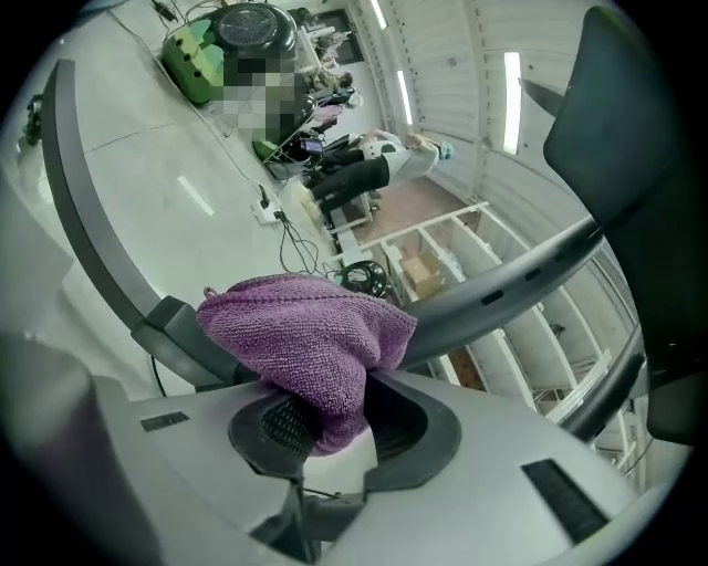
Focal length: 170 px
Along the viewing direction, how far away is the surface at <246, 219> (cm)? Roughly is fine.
Maybe 48 centimetres.
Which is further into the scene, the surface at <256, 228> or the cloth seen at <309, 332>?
The surface at <256, 228> is more distant.
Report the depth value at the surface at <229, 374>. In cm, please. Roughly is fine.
Somewhere near 13 centimetres.
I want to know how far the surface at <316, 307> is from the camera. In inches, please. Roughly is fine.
I'd estimate 3 inches.
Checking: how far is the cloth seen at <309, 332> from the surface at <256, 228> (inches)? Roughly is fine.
Close to 23 inches.
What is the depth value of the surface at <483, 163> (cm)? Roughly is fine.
Its depth is about 202 centimetres.
